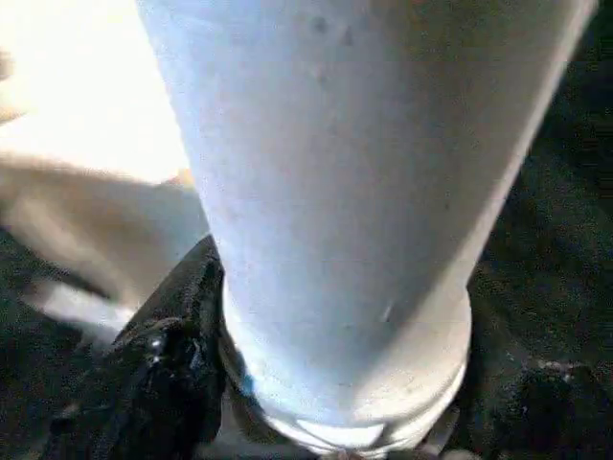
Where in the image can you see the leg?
(354, 191)

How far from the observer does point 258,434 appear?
0.084 metres
